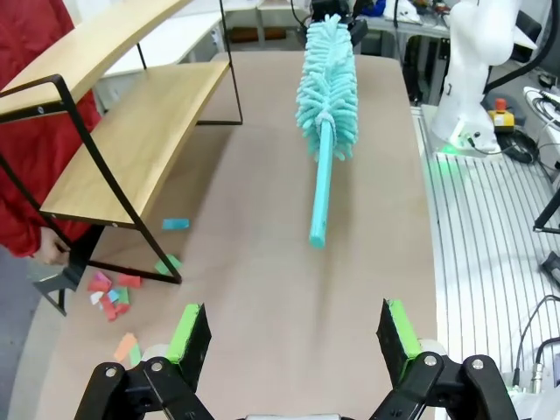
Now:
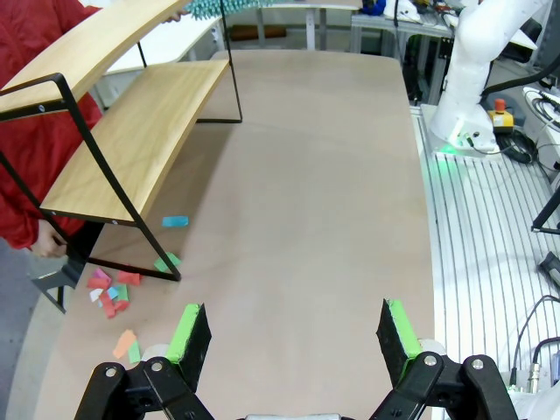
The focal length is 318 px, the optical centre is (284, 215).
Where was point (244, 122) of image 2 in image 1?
[245, 124]
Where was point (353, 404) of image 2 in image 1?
[353, 405]
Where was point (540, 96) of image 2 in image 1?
[540, 96]
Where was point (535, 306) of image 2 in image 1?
[538, 306]
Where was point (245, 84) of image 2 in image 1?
[245, 86]
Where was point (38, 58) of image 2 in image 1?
[38, 59]
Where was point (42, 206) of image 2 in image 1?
[42, 208]
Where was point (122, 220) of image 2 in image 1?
[122, 222]
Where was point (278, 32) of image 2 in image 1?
[278, 34]
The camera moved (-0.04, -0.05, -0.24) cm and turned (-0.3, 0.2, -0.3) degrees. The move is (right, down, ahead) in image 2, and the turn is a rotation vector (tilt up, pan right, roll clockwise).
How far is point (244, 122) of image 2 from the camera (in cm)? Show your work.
Match in image 1: (245, 124)
Lens distortion: small
Without the rotation = (245, 124) rotated by (0.3, -0.2, 0.3) degrees = (244, 122)
Parallax in x = 244 - 244 = 0 px, too small to triangulate
Depth by eye ≈ 70.9 cm
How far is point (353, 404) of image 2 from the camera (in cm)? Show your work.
Match in image 1: (353, 405)
Lens distortion: too large to triangulate
Depth by eye ≈ 35.6 cm
